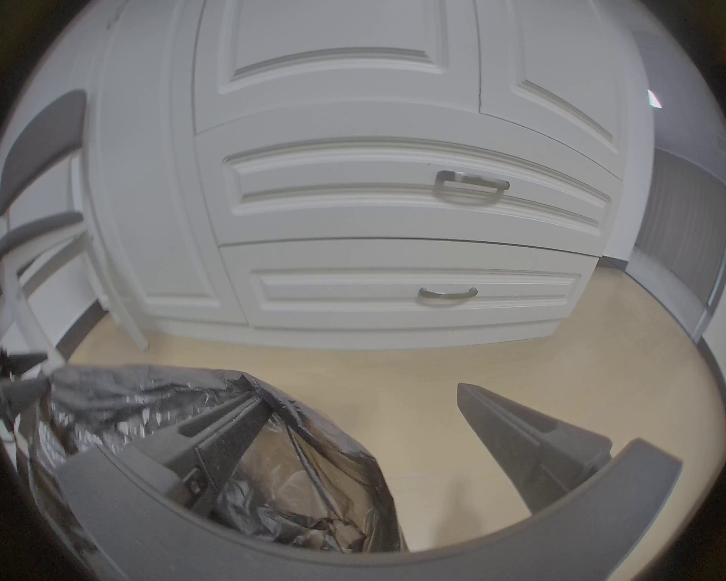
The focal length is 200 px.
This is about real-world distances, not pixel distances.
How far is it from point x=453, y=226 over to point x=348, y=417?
~359 mm
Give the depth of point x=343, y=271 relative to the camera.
~314 mm
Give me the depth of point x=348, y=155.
~215 mm
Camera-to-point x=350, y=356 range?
~422 mm
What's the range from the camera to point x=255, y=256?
~295 mm
